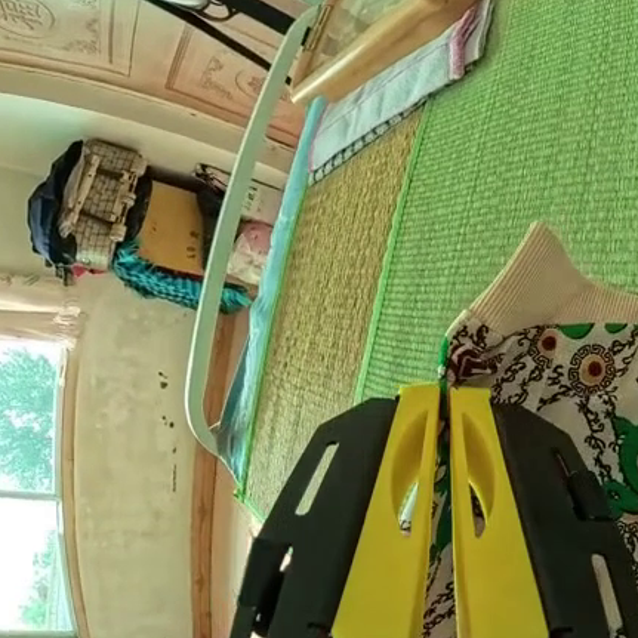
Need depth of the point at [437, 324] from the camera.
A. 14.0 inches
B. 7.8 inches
A. 14.0 inches
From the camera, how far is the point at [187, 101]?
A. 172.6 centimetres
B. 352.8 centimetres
A. 172.6 centimetres
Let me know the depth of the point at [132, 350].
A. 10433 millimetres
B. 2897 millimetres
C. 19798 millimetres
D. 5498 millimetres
B. 2897 millimetres
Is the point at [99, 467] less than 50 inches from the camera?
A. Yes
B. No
B. No
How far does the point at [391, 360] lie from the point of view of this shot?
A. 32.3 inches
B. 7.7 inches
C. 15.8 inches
C. 15.8 inches
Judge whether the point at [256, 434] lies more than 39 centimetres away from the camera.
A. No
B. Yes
B. Yes
